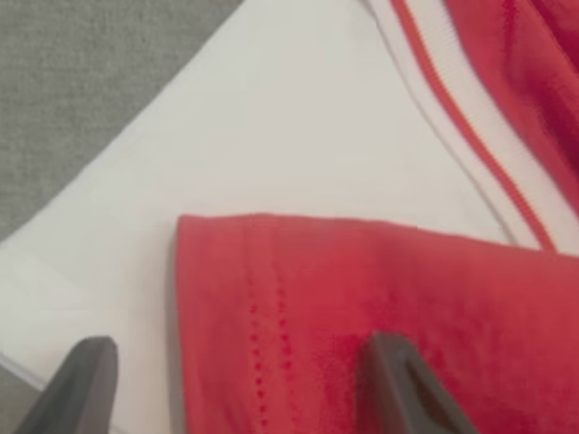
I need to know which of the white sleeve at pixel (226,138) and the red hem at pixel (252,305) is farther from the camera. The white sleeve.
I need to know which of the surface at (113,199) and the surface at (486,318) is farther from the camera. The surface at (113,199).
I need to know which of the surface at (515,388) and the surface at (326,119) is farther from the camera. The surface at (326,119).
